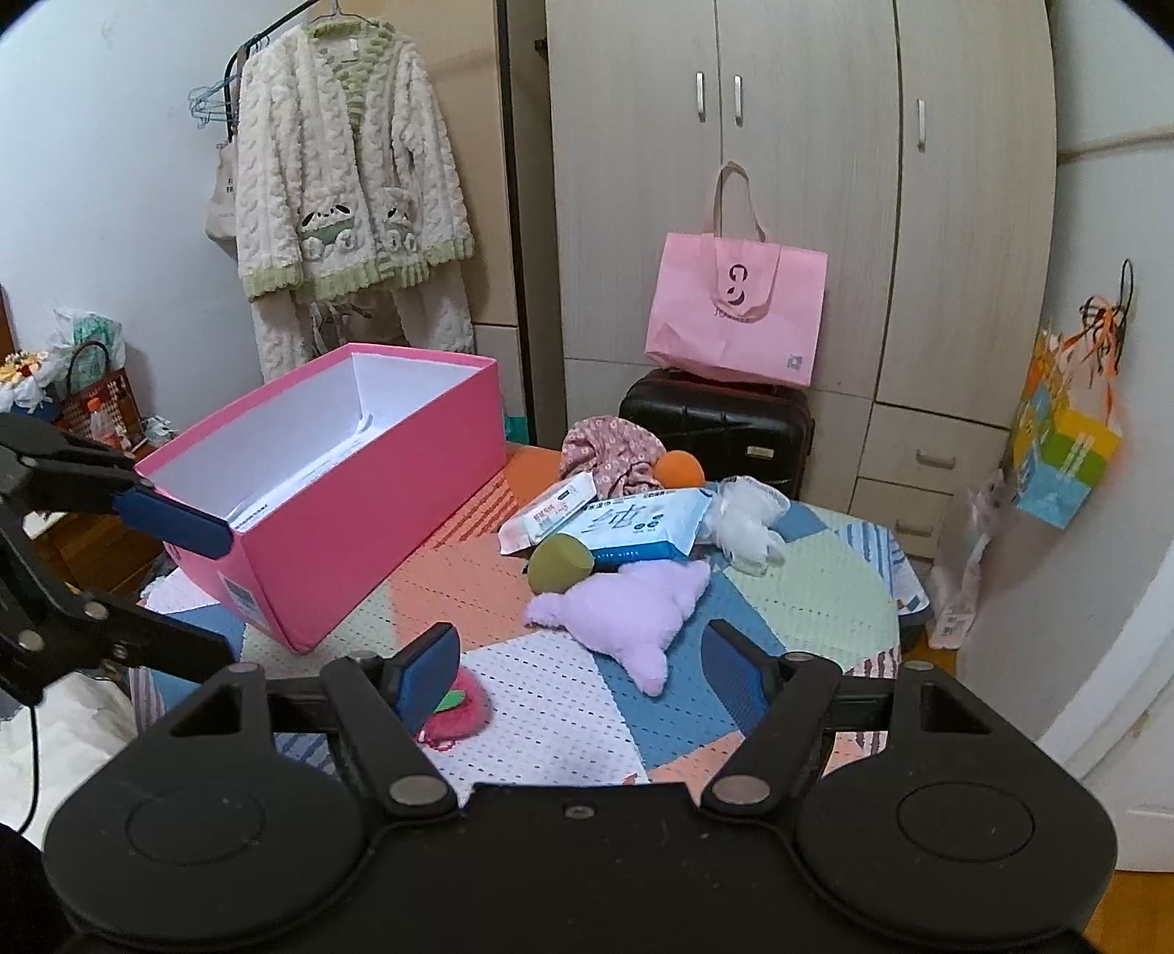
Does the width of the olive-green rounded sponge at pixel (562, 562) exceed 3 inches? Write 1 for yes and 0 for no. 0
Which one is farther, camera-wise: the orange ball at pixel (679, 467) or the pink paper bag at pixel (734, 312)? It would be the pink paper bag.
What depth would a depth sensor at the camera report for the black suitcase at pixel (720, 434)? The black suitcase at pixel (720, 434) sits about 37.4 inches away.
From the camera, how far is the lilac plush toy at pixel (624, 610)? Estimated at 12.8 inches.
